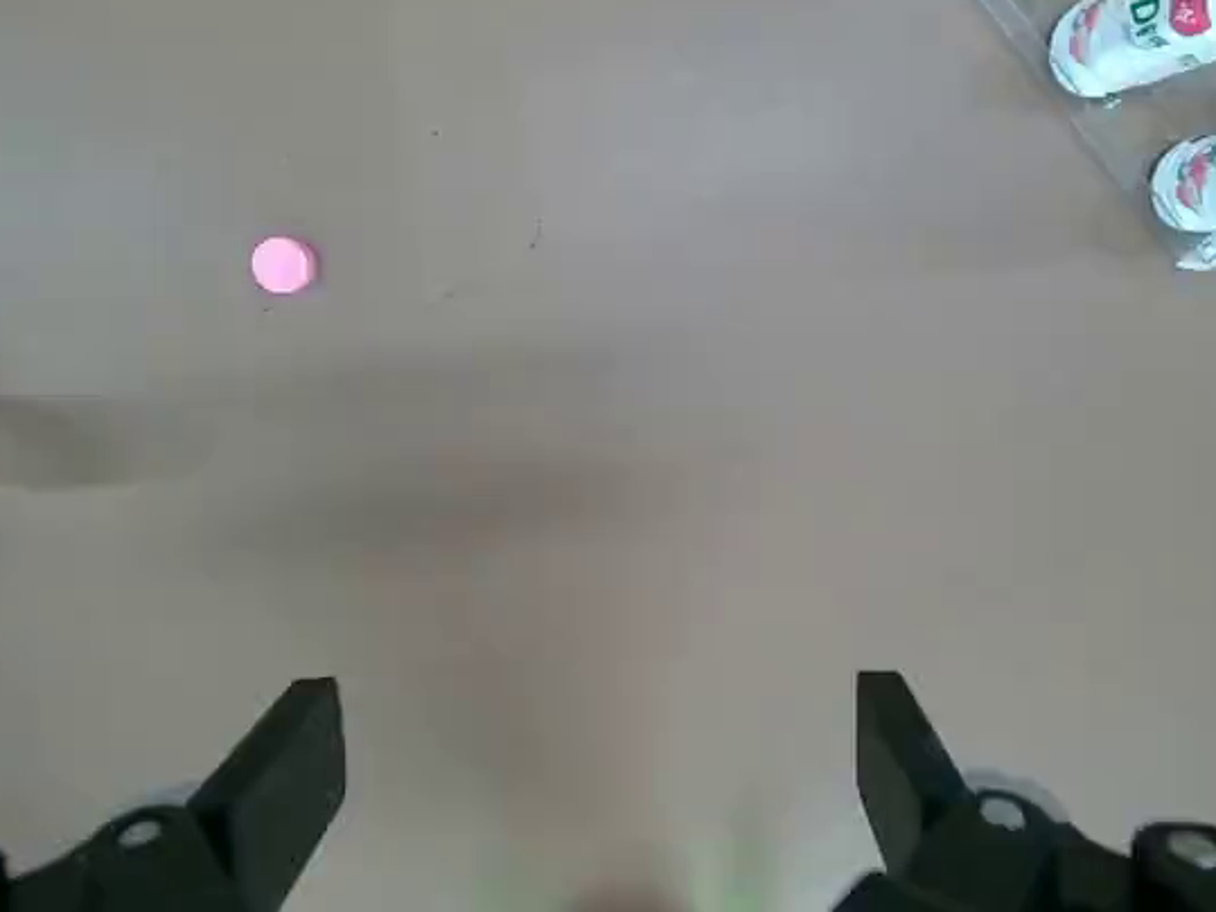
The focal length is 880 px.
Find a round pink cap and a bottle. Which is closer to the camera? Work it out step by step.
Round pink cap: at (283, 262), depth: about 60.1 cm
Bottle: at (1172, 21), depth: about 47.5 cm
Compare the depths: 47.5 < 60.1
Answer: bottle
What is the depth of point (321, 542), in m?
0.65
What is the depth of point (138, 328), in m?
0.62
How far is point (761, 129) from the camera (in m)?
0.61
